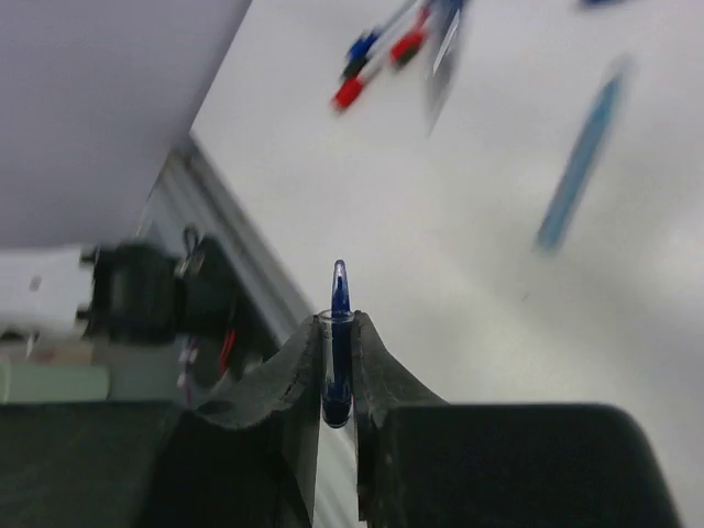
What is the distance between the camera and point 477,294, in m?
0.284
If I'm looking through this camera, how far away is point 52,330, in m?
0.336
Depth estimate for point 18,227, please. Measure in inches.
23.4
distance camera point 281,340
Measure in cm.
40.7
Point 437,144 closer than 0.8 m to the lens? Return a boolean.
True
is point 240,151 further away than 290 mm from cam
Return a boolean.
True
